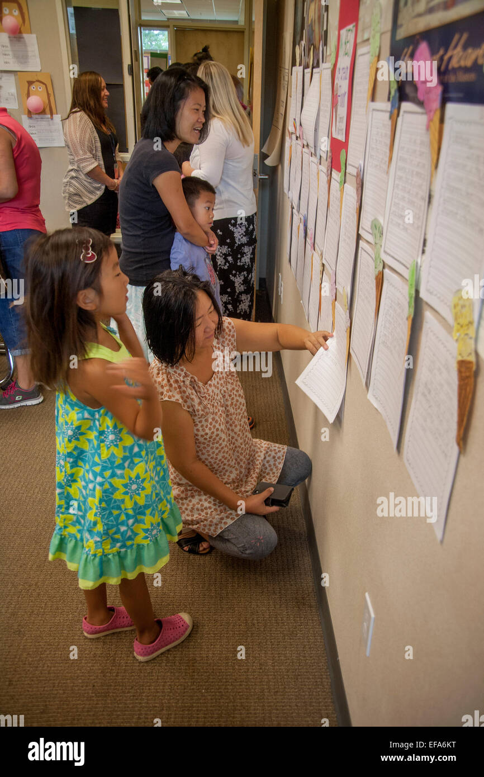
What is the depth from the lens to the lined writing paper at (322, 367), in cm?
141.0
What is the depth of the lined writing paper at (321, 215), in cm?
157.6
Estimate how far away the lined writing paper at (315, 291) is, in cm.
170.8
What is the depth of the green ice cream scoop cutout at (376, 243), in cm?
95.5
